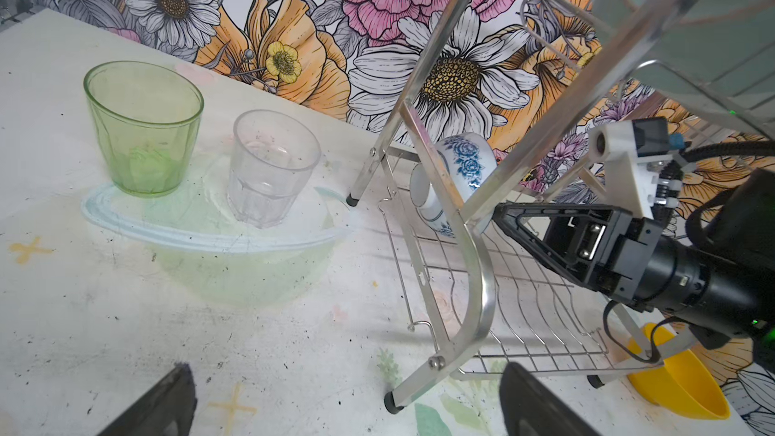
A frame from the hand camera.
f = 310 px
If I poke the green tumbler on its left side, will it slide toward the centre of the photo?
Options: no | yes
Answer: yes
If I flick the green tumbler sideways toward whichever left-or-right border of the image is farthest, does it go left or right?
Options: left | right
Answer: right
